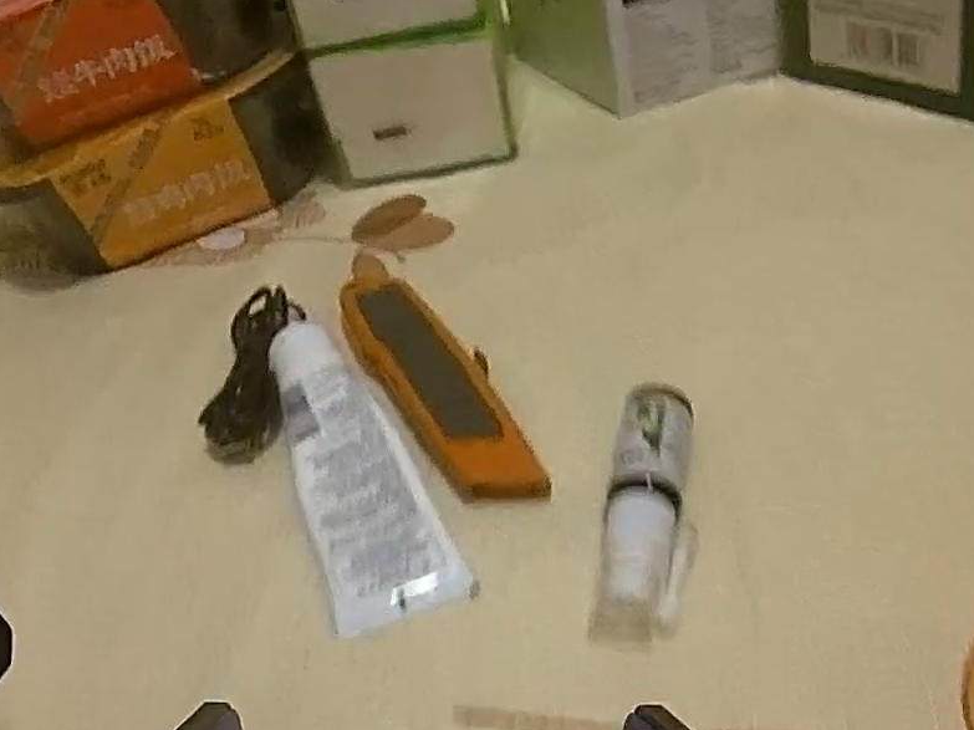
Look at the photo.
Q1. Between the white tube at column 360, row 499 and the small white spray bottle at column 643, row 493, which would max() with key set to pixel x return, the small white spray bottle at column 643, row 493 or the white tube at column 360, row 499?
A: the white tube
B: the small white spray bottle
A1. B

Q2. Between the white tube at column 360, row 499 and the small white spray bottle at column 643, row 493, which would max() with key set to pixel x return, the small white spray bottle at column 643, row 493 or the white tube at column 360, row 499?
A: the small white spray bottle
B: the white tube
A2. A

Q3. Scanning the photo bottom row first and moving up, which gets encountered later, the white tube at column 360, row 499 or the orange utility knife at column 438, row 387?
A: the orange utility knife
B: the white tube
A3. A

